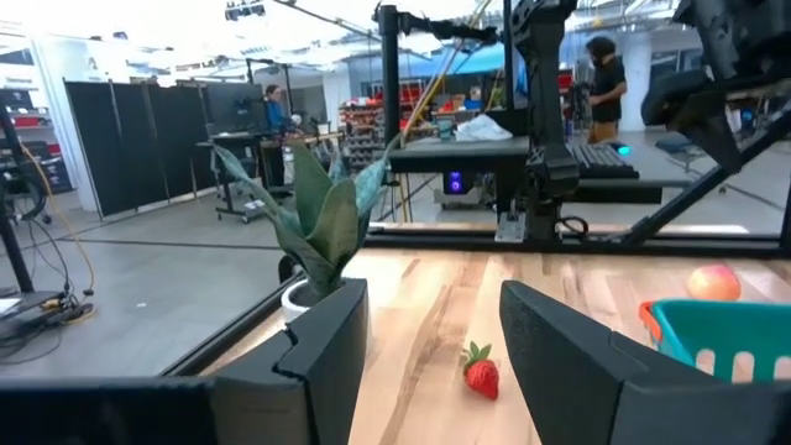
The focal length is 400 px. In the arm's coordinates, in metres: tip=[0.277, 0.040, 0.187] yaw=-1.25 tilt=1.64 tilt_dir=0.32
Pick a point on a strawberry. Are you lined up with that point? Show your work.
Strawberry: at (481, 372)
Spot straight below the gripper: below the picture
Gap right in the picture ≈ 0.051 m
Gap up in the picture ≈ 0.235 m
Picture right, in the arm's axes = (cos(yaw), sin(yaw)) = (cos(-1.25), sin(-1.25)) = (0.315, -0.949)
Picture up, in the arm's axes = (-sin(yaw), cos(yaw)) = (0.949, 0.315)
Move = gap right * picture right + gap up * picture up = 0.051 * (0.315, -0.949) + 0.235 * (0.949, 0.315) = (0.239, 0.026) m
Goal = tip + move = (0.277, 0.040) + (0.239, 0.026) = (0.516, 0.066) m
Length of the move = sqrt(0.239^2 + 0.026^2) = 0.240 m
Lined up (within 0.02 m)? 0.240 >= 0.02, so no
